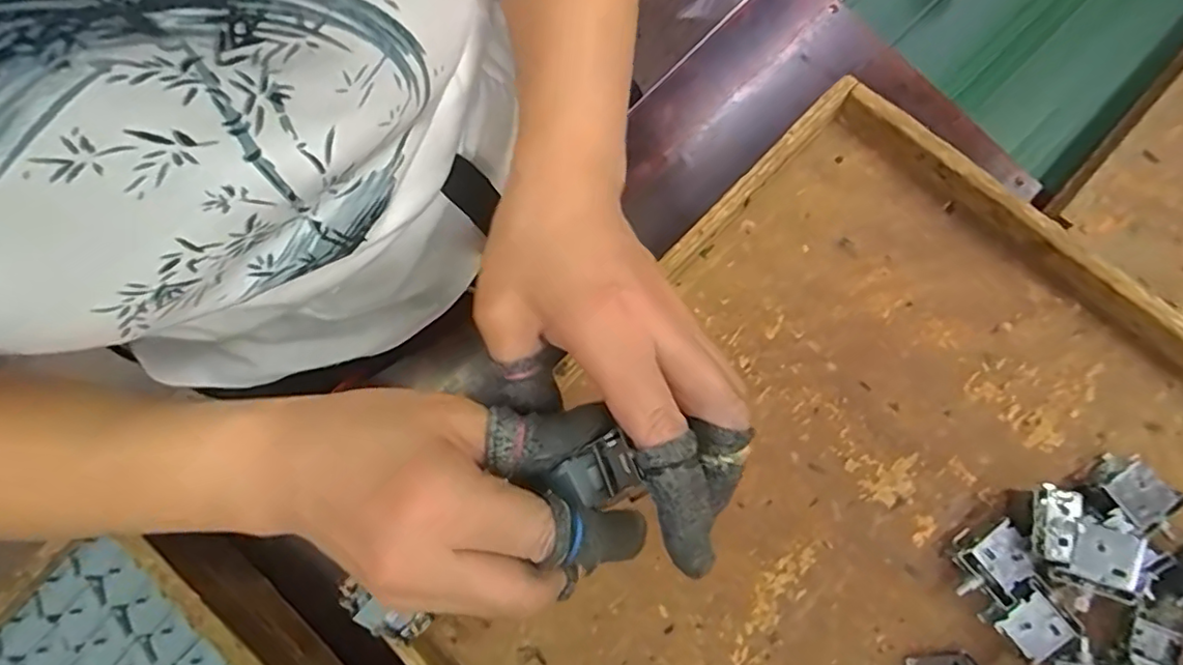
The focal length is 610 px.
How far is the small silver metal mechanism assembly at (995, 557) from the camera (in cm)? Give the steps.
Endpoints: (971, 538), (1012, 605)
Actual span ≈ 4.8 cm
Apparent span = sqrt((1012 - 971)^2 + (605 - 538)^2) = 79 px
Distance from the camera = focal length * actual span / apparent span = 610 * 4.8 / 79 = 37.1 cm
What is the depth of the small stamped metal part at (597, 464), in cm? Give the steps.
Endpoints: (549, 489), (627, 440)
Actual span ≈ 3.6 cm
Apparent span = sqrt((627 - 549)^2 + (489 - 440)^2) = 92 px
Distance from the camera = focal length * actual span / apparent span = 610 * 3.6 / 92 = 23.9 cm
